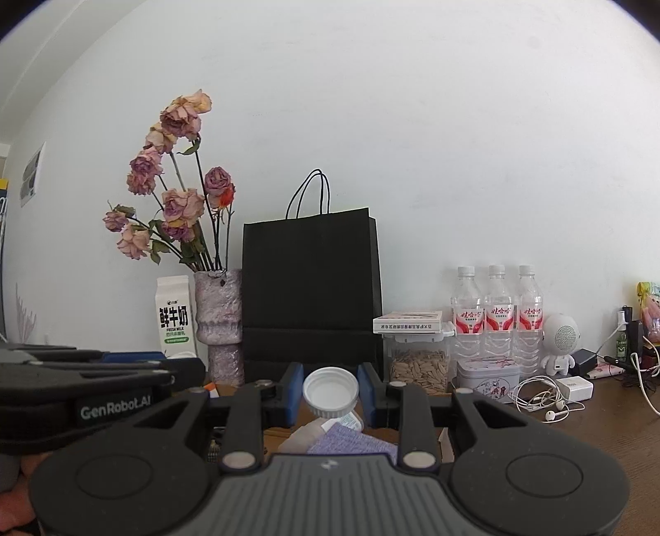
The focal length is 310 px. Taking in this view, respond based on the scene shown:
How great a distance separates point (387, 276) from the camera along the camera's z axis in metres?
0.60

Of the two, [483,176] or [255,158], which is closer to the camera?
[483,176]

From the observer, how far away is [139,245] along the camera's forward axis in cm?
50.9

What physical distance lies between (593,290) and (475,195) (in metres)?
0.34

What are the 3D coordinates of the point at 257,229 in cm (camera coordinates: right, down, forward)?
(-13.8, -13.0, 55.8)

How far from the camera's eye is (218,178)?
48.5 cm

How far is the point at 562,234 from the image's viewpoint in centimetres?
49.1

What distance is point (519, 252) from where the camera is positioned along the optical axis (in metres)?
0.52

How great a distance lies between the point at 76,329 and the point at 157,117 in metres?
0.87

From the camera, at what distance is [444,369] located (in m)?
0.46

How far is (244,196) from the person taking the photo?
676 mm

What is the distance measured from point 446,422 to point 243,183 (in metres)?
0.71

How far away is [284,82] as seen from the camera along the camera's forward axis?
63.5cm

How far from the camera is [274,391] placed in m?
0.10

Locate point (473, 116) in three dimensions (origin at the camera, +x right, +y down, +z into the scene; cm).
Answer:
(30.7, -39.1, 52.6)

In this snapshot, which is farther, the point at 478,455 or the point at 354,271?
the point at 354,271

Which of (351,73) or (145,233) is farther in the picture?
(351,73)

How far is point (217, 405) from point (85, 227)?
48.98 inches

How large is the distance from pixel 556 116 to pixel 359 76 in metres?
0.48

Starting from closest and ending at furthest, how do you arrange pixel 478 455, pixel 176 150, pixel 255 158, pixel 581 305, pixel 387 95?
pixel 478 455 → pixel 581 305 → pixel 387 95 → pixel 255 158 → pixel 176 150

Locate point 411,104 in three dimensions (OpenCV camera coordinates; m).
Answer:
(0.178, -0.426, 0.560)

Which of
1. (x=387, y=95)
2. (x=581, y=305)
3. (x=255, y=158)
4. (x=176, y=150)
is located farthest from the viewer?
(x=176, y=150)

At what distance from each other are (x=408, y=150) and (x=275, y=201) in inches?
12.24
